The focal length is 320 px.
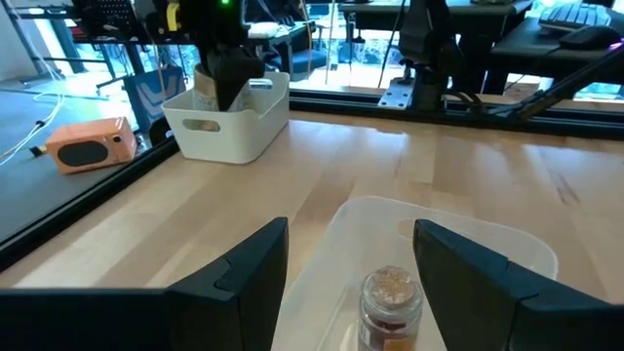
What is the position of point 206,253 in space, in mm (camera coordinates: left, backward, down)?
(108, -313, 75)

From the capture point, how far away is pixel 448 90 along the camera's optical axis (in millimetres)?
560

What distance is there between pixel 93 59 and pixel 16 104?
0.940 m

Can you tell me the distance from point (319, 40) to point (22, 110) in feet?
10.590

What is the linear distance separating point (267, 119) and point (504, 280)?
1.440 feet

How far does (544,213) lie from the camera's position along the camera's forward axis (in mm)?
339

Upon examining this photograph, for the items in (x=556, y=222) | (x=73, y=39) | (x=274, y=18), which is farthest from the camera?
(x=274, y=18)

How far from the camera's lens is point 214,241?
1.072ft

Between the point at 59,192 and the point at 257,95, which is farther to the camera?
the point at 59,192

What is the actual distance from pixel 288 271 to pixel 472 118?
0.405 metres

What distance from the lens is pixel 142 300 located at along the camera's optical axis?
35 millimetres

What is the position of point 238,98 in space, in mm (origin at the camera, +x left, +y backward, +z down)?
(116, -477, -121)

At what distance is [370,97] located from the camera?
616mm

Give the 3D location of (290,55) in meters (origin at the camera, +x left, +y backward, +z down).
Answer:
(0.185, -2.346, -0.923)

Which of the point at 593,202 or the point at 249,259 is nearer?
the point at 249,259

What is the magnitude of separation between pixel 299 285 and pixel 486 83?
0.786 meters

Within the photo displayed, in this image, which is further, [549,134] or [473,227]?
[549,134]

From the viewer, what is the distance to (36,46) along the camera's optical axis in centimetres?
393.3

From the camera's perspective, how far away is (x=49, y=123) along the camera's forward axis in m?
3.059

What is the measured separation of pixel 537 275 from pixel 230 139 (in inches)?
16.06

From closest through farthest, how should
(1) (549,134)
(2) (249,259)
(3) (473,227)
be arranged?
(2) (249,259) → (3) (473,227) → (1) (549,134)

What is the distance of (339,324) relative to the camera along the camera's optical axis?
0.802ft

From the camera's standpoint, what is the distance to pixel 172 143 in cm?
48.9
